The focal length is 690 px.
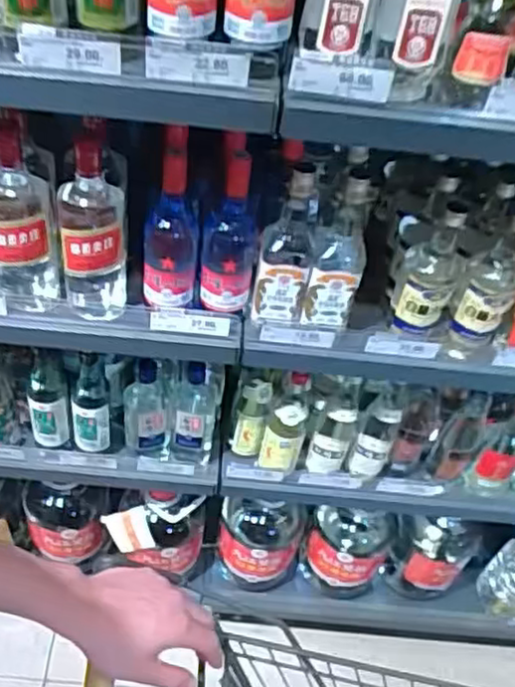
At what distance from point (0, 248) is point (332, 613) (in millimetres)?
1031

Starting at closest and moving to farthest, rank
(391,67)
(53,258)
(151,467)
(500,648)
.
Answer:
(391,67), (53,258), (151,467), (500,648)

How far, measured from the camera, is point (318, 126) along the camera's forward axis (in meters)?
0.737

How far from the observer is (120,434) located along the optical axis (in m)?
1.251

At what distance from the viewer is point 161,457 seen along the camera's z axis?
3.898 ft

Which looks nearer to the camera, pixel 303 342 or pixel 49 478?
pixel 303 342

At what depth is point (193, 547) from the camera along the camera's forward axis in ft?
4.454

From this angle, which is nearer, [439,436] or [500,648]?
[439,436]

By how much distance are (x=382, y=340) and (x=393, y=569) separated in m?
0.716

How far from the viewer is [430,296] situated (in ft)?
2.993

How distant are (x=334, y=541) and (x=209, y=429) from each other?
42.6 centimetres

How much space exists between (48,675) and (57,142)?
3.504 feet

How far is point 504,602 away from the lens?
4.721ft

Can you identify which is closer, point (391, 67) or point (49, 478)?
point (391, 67)

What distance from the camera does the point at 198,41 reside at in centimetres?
71.2

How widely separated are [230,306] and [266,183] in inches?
9.70

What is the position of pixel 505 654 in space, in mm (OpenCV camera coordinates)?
(566, 712, 1546)

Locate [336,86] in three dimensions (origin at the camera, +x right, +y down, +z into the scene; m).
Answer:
(0.076, -0.250, 0.724)

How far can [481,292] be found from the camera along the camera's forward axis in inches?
36.09

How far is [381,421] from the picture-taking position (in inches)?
44.40

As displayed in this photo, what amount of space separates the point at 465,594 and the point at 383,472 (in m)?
0.487

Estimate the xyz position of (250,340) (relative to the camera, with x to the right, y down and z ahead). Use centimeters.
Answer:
(-1.1, -0.2, 97.4)

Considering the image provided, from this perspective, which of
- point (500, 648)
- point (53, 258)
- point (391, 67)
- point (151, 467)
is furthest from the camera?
point (500, 648)
